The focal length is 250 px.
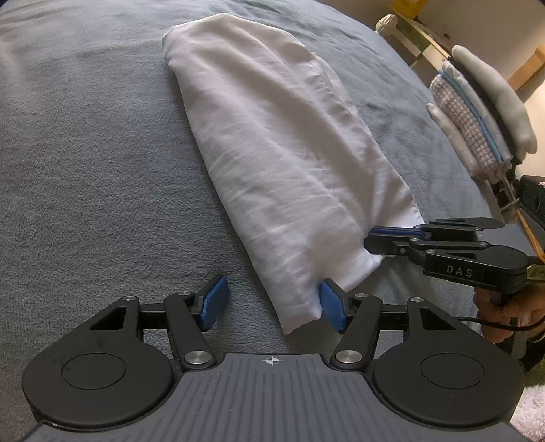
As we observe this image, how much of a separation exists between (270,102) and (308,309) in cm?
14.5

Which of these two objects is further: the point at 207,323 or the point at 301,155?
the point at 301,155

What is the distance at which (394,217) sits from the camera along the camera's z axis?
23.3 cm

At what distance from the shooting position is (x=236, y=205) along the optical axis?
0.147m

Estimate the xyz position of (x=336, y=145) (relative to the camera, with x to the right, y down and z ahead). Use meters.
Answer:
(0.051, -0.065, 0.198)

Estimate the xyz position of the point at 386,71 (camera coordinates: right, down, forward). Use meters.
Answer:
(0.274, -0.375, 0.501)

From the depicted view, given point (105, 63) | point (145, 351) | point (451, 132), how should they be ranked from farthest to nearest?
point (451, 132) → point (105, 63) → point (145, 351)

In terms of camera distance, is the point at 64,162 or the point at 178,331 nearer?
the point at 178,331

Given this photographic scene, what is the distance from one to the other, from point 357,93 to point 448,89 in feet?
1.166

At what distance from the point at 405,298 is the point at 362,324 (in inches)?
6.64

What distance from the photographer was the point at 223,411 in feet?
0.135

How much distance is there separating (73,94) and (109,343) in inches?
8.30

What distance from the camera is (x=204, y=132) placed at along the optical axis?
0.160 m

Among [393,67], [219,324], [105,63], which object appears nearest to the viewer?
[219,324]

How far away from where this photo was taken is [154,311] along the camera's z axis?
3.46 inches

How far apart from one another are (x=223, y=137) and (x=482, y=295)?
248 mm

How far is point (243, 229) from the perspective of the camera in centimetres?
14.6

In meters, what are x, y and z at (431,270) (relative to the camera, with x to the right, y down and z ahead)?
(0.117, 0.034, 0.162)

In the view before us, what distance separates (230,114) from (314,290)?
4.72 inches

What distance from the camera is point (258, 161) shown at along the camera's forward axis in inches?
5.85

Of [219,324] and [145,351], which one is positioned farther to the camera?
[219,324]

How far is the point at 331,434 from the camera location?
3.5 cm

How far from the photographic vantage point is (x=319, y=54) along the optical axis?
0.364m
